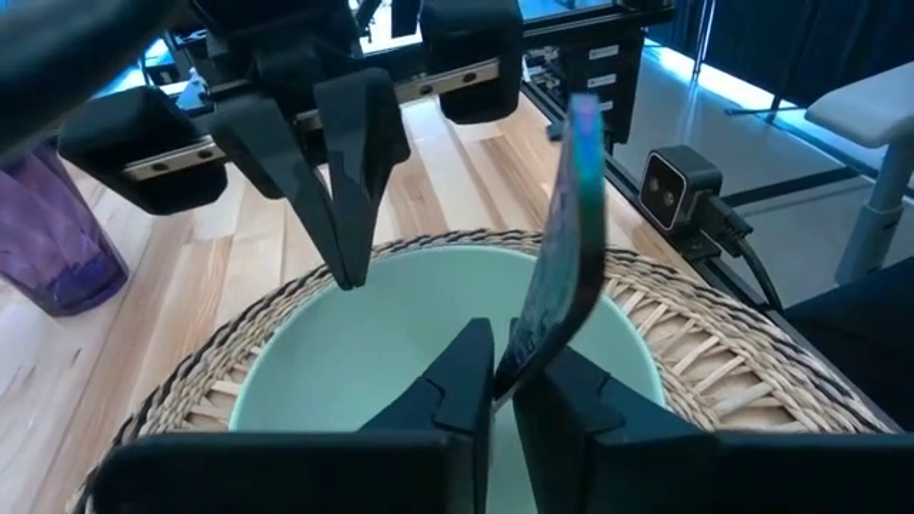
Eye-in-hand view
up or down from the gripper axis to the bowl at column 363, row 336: down
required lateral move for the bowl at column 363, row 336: left
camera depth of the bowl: 23.1 cm
